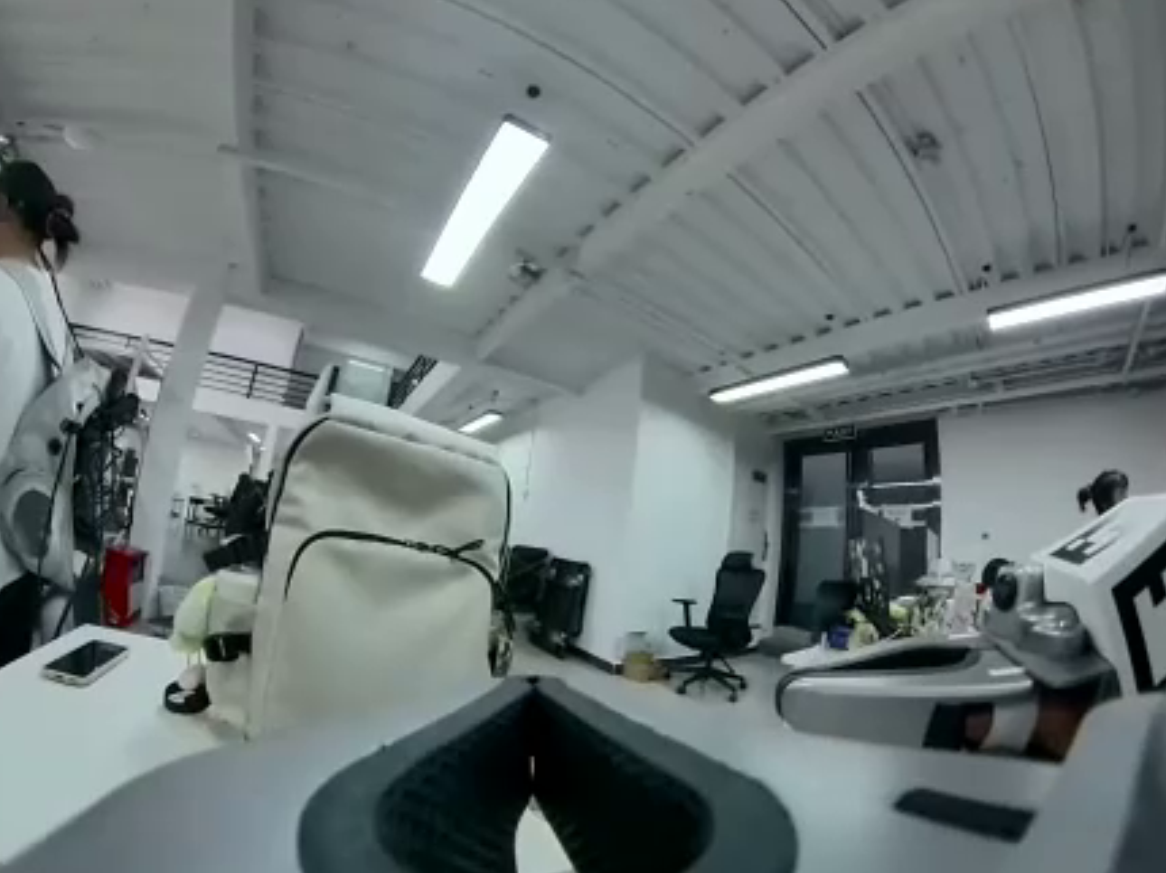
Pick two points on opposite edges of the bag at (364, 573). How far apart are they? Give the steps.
Physical span ≈ 26.5 cm
Endpoints: (266, 561), (498, 591)
Span in the image = √((498 − 266)² + (591 − 561)²) = 234 px
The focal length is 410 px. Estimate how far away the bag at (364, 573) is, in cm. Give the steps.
Distance from the camera = focal length × physical span ÷ span in the image = 410 × 26.5 ÷ 234 = 46.4 cm
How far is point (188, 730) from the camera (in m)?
0.360
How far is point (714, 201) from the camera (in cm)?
182.2
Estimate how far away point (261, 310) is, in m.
3.005
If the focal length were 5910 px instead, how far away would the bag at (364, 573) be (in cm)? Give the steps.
Distance from the camera = focal length × physical span ÷ span in the image = 5910 × 26.5 ÷ 234 = 669.3 cm
